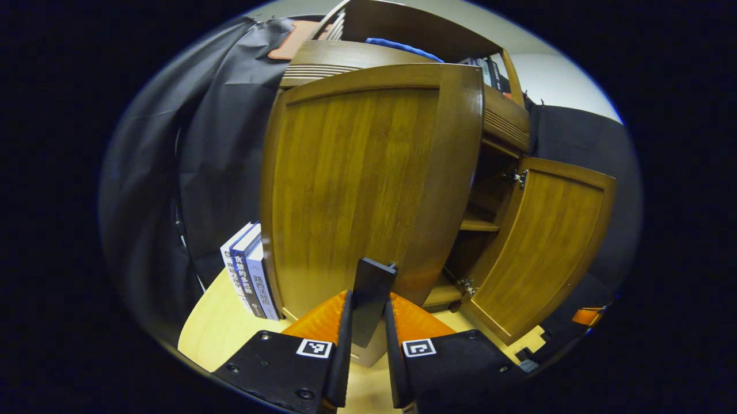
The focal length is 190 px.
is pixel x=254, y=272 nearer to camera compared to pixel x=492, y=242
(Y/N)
Y
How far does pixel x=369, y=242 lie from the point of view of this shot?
15.3 cm
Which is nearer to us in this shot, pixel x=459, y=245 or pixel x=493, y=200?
Pixel x=493, y=200
